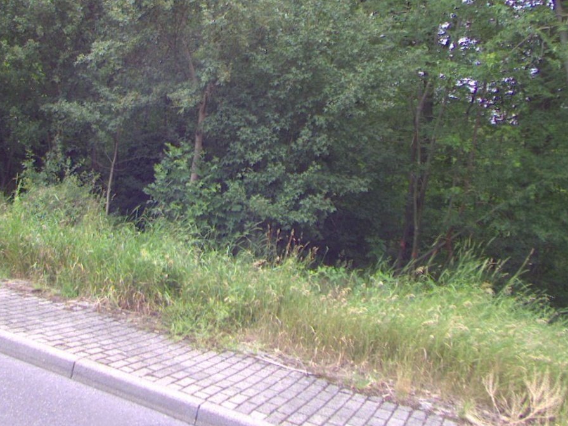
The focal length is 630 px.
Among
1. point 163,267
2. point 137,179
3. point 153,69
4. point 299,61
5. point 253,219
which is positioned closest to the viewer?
point 163,267

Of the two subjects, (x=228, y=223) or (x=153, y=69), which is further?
(x=153, y=69)

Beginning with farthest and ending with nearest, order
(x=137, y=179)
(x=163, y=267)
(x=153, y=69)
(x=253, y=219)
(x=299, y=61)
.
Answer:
(x=137, y=179) > (x=153, y=69) > (x=253, y=219) > (x=299, y=61) > (x=163, y=267)

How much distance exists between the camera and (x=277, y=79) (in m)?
10.6

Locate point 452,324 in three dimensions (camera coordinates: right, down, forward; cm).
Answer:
(135, 88, 561)

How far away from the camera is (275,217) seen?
399 inches

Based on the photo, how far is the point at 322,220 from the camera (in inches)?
424

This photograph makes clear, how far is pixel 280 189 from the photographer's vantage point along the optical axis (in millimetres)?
10767

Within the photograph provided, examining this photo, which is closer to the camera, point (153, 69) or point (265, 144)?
point (265, 144)

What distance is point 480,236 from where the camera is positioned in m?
15.0

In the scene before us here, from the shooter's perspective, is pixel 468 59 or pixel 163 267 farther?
pixel 468 59

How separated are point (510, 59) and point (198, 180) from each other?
5.20 metres

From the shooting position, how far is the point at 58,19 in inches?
487

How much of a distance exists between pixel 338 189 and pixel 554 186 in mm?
3489

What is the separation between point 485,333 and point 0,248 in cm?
491

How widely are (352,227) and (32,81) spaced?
8077 millimetres

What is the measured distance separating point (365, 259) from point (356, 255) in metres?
1.28

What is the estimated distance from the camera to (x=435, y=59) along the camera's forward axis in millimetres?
11387

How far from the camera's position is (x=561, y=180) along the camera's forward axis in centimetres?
1144

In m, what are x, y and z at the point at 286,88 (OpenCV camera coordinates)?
(0.04, -2.23, 11.74)

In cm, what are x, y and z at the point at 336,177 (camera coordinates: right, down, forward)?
(84, -59, 1094)

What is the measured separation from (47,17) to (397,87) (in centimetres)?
736

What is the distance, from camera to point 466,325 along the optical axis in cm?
560
